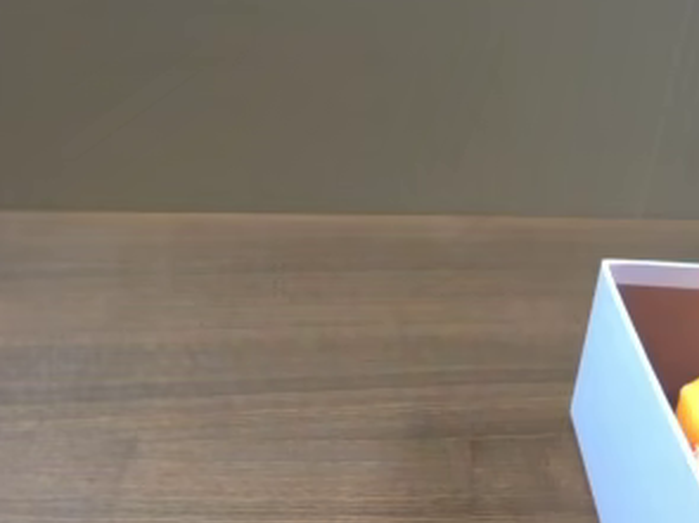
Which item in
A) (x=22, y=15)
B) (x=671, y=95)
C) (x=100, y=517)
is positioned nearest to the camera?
(x=100, y=517)

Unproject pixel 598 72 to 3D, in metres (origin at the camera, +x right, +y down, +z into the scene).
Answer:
(0.189, -0.143, 0.588)

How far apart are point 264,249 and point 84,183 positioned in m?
0.164

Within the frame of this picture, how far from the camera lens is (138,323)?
476 millimetres

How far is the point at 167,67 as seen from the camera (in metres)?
0.578

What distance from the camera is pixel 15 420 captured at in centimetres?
38.7

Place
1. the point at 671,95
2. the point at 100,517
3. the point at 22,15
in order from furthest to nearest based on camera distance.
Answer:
the point at 671,95
the point at 22,15
the point at 100,517

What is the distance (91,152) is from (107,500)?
341 millimetres

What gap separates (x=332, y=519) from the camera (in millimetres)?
331

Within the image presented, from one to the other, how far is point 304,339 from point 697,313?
21.9 centimetres

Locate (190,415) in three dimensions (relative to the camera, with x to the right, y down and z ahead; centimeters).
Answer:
(-8.2, 8.0, 39.5)

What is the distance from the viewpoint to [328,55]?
0.577 meters

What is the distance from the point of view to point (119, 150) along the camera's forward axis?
60.6cm

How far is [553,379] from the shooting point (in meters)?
0.430

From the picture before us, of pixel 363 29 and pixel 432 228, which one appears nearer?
pixel 363 29

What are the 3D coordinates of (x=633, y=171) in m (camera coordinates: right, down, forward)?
(0.231, -0.073, 0.625)

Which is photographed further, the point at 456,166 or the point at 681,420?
the point at 456,166

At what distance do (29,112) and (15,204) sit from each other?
0.260ft

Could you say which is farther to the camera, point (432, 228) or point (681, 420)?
point (432, 228)

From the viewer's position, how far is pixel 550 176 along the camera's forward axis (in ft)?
2.051

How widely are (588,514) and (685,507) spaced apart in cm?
9.4

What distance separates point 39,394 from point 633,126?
18.58 inches

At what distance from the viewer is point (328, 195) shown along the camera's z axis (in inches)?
24.73
